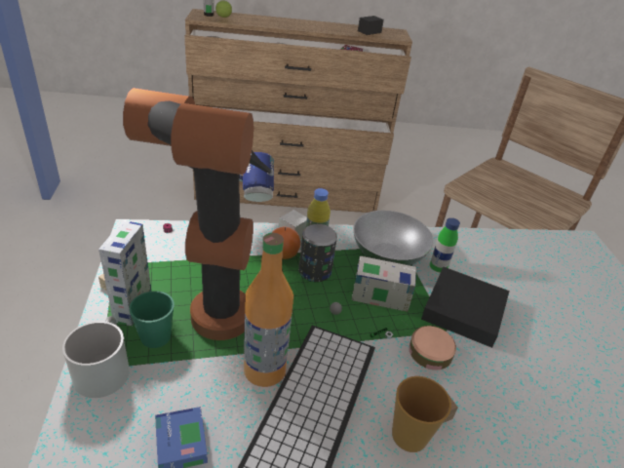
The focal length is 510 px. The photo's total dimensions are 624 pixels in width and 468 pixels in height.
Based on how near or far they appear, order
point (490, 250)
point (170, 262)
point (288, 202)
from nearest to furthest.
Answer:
point (170, 262), point (490, 250), point (288, 202)

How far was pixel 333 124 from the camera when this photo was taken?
7.681 feet

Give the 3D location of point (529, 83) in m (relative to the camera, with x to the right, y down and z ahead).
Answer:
(0.835, -0.577, 1.972)

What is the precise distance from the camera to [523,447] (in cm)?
85.7

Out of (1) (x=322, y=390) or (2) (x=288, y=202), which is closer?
(1) (x=322, y=390)

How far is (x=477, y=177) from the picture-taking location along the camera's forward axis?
2.038m

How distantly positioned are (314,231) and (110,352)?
18.00 inches

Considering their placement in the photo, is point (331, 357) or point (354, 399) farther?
point (331, 357)

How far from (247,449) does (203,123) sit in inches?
19.49

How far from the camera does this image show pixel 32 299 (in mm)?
1919

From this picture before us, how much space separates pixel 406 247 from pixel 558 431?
1.682ft

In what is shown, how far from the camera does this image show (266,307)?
786 mm

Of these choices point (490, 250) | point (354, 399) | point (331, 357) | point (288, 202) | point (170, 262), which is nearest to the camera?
point (354, 399)

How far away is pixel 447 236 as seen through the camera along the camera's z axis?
1.137 m

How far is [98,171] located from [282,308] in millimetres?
2181

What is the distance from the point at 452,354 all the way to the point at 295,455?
1.159ft

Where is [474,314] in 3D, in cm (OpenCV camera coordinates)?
(32.9, 16.3, 104.3)

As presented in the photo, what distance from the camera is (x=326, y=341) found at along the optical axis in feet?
3.195

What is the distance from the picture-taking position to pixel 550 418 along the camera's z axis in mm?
906

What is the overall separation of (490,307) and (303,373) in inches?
16.72

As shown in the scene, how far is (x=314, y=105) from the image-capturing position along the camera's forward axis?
222.6 centimetres

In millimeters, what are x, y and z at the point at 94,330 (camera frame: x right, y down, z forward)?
(-372, 164, 878)
